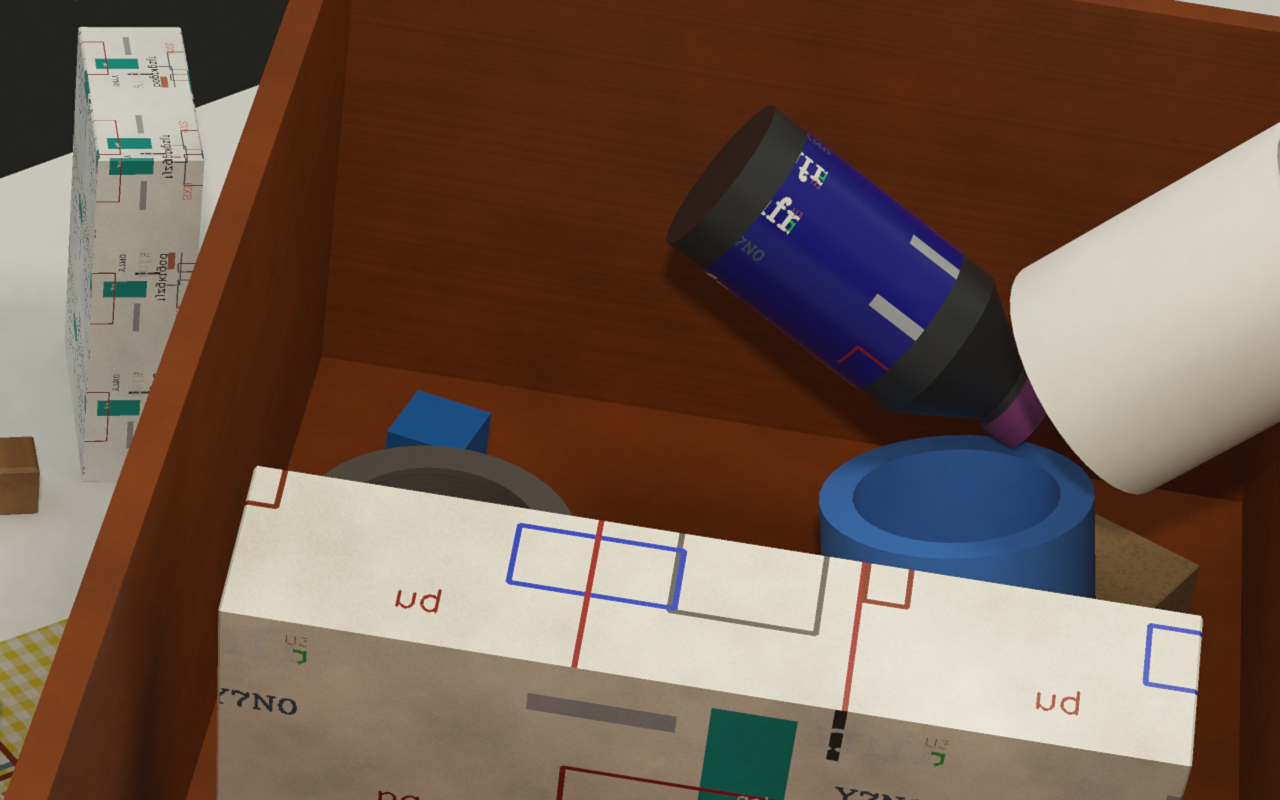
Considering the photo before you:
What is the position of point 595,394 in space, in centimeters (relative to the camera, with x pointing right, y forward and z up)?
(-1.8, 183.1, 0.2)

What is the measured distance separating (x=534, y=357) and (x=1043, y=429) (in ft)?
0.677

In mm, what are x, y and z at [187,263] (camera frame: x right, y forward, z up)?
(-170, 1703, 51)

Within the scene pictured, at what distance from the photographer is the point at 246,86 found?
3.375 m

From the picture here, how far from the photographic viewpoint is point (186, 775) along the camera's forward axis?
5.244ft

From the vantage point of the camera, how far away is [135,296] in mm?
1708

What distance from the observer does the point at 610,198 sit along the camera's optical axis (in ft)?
5.827

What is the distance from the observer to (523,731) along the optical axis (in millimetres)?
1418

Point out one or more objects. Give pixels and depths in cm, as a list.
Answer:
- box (127, 228): 168.9 cm

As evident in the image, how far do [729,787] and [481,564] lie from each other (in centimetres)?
10.6

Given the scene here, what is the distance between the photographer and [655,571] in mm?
1415

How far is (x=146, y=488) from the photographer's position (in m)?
1.395

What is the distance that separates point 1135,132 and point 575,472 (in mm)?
259

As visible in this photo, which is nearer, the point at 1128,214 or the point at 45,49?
the point at 1128,214

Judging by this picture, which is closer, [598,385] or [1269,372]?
[1269,372]

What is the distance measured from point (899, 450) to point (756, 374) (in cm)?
13.8

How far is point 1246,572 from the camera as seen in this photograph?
1768 millimetres

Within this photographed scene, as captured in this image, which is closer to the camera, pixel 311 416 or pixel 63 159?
pixel 311 416
